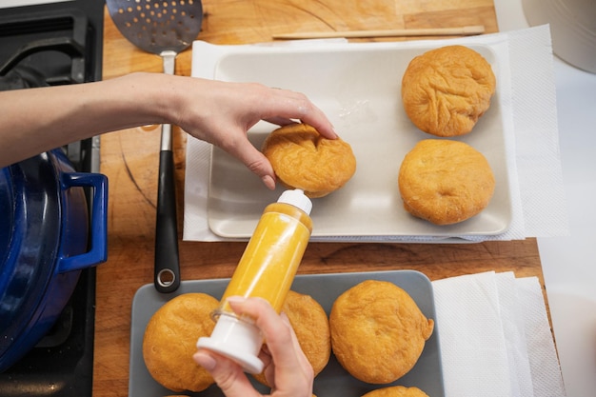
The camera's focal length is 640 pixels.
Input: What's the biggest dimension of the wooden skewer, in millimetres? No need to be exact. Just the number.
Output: 232
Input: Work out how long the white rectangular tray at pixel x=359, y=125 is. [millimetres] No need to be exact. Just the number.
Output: 354
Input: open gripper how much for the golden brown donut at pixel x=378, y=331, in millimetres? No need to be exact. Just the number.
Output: 97
